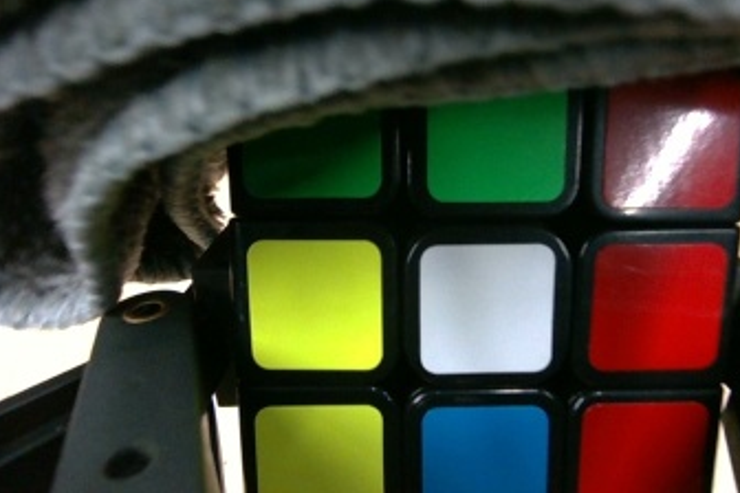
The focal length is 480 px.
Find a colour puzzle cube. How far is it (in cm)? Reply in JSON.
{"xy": [487, 245], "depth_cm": 6.7}
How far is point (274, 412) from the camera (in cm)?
7.1
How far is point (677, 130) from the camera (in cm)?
6.4
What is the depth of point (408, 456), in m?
0.071
